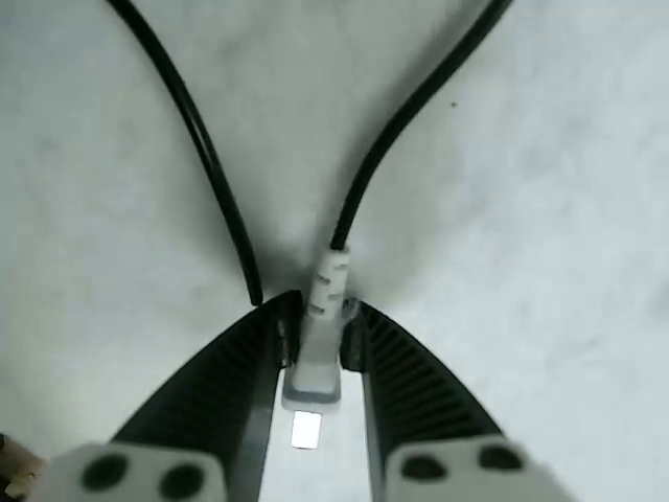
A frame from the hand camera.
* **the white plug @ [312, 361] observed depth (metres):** 0.119
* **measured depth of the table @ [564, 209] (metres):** 0.103
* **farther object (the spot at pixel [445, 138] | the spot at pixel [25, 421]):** spot at pixel [25, 421]
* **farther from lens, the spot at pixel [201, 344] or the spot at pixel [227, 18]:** spot at pixel [201, 344]
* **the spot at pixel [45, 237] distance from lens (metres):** 0.116
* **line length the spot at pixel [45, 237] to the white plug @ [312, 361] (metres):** 0.072
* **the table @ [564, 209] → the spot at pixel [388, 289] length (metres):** 0.044
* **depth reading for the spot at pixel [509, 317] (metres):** 0.118
